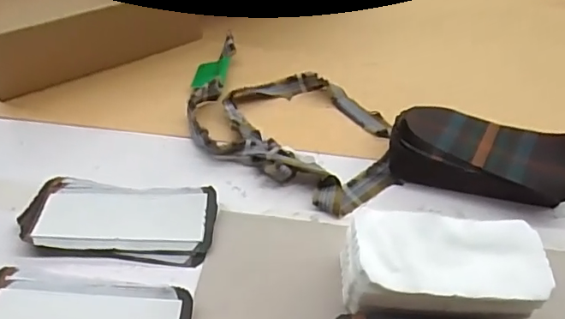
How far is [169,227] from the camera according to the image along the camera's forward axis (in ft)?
1.54

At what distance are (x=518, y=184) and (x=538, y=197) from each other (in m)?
0.02

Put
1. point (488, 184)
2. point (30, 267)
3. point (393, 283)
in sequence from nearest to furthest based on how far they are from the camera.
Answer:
point (393, 283)
point (30, 267)
point (488, 184)

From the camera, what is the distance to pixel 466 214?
0.49 m

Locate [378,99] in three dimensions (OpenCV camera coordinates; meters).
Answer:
(0.114, -0.070, 0.614)

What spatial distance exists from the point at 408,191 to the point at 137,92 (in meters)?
0.34

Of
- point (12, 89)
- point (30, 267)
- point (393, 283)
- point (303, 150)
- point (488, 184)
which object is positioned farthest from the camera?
point (12, 89)

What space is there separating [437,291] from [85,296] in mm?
276

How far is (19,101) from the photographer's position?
2.002 ft

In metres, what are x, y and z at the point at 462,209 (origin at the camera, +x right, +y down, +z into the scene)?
(0.173, 0.048, 0.499)

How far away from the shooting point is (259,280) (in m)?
0.45

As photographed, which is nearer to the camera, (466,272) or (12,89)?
(466,272)

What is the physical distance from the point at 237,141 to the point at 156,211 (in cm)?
11.4

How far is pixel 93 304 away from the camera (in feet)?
1.36

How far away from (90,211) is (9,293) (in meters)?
0.10

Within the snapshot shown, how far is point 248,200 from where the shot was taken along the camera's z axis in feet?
1.65

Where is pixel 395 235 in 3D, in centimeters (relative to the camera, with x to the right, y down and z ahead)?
(8.9, 5.9, 40.7)

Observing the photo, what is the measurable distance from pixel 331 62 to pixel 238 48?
122 mm

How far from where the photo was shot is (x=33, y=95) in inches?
24.43

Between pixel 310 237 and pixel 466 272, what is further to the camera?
pixel 310 237

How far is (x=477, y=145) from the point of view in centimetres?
51.0

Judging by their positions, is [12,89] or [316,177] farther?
[12,89]

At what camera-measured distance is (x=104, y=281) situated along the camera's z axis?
1.416ft
